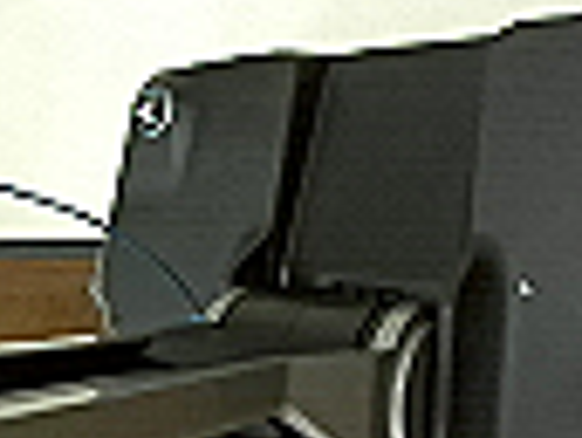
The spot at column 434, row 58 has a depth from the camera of 567 mm.
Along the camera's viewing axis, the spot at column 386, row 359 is 385 mm out.
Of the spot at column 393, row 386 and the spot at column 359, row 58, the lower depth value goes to the spot at column 393, row 386.
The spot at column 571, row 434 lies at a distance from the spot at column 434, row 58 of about 347 mm.
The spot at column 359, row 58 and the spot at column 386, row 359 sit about 341 mm from each other.
